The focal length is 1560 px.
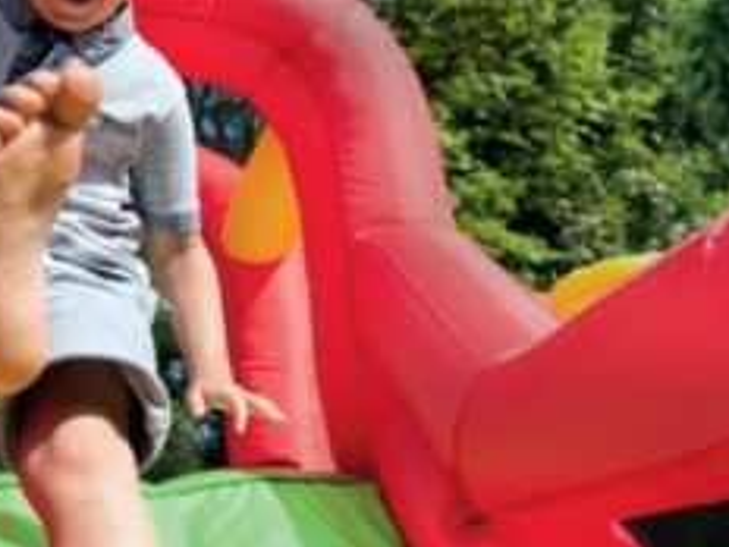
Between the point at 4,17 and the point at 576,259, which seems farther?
the point at 576,259

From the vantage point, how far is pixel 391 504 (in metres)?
2.30

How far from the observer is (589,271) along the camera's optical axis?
3149 mm

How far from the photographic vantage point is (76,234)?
1.76m

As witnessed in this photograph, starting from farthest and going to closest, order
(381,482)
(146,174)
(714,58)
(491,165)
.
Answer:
1. (714,58)
2. (491,165)
3. (381,482)
4. (146,174)

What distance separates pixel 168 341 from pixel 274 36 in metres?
5.59

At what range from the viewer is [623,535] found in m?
1.87

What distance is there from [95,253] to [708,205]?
997 centimetres

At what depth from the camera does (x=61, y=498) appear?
5.07 feet

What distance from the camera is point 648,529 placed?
482cm

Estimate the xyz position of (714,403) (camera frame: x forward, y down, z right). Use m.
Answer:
(1.53, 0.13, 0.35)

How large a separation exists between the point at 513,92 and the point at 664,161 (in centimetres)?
171

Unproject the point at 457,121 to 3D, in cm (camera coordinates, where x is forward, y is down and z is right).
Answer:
(1002, -98, 60)

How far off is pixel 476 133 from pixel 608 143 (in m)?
1.75

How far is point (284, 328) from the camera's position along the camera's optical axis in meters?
3.77

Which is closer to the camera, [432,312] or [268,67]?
[432,312]

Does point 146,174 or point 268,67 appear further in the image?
point 268,67

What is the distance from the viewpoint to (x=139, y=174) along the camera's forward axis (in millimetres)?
1942

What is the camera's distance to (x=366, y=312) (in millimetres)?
2423

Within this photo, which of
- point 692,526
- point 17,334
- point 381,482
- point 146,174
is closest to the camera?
point 17,334

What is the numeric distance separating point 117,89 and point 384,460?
2.51 ft

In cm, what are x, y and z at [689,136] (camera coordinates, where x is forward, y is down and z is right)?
(1323, -119, 279)

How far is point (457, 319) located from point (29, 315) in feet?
3.00
